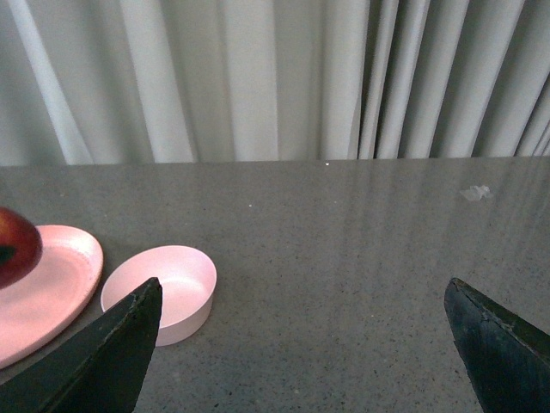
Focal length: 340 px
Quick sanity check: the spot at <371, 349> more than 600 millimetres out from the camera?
No
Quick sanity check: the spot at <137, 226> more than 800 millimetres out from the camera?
No
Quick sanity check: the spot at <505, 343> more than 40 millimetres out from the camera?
Yes
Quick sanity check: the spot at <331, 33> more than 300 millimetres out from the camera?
Yes
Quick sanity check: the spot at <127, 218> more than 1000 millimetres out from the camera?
No
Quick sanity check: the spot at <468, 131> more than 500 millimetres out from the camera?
Yes
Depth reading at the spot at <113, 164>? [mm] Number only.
702
